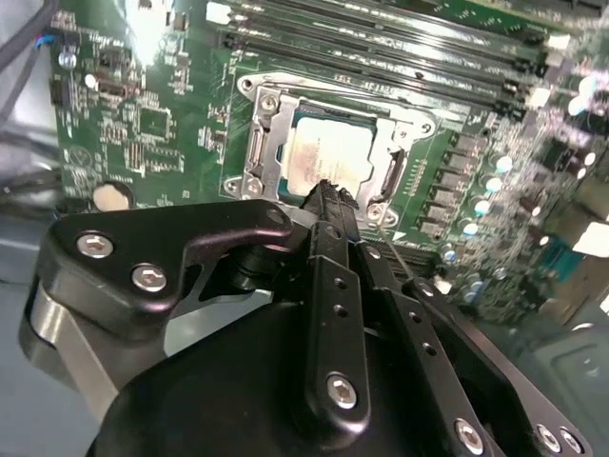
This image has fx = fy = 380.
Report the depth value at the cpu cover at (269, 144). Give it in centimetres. 19 cm
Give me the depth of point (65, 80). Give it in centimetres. 19 cm
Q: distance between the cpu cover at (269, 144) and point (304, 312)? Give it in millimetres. 129 mm
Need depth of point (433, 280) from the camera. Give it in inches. 9 in
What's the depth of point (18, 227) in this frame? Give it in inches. 9 in
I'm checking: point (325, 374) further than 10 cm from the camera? nope
